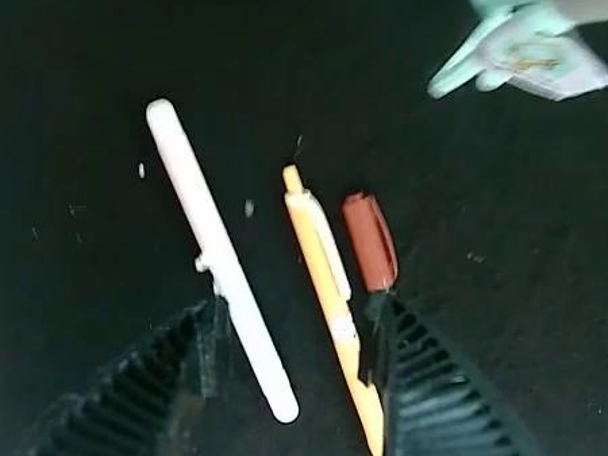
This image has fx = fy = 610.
Q1. If you stretched a string from the white pen at column 220, row 254 straight to the orange pen at column 334, row 294, how long would it be?
A1. 5.2 centimetres

Q2. Checking: how far is the white pen at column 220, row 254 from my camera right now?
A2. 25.7 centimetres

Q3. Let me check the distance from the spot at pixel column 261, row 108 to the spot at pixel column 47, row 177.
A3. 9.2 centimetres

Q4. How far back from the lens is the orange pen at column 334, row 294?
A4. 26.6 centimetres

Q5. How far back from the lens is the spot at pixel column 47, row 177?
A5. 24.5 centimetres

Q6. What is the true 3D distance from the spot at pixel column 420, row 243 to the spot at pixel column 576, row 397?
A6. 10.7 centimetres

Q7. Give me the depth of the spot at pixel column 292, row 23.
A7. 25.3 centimetres

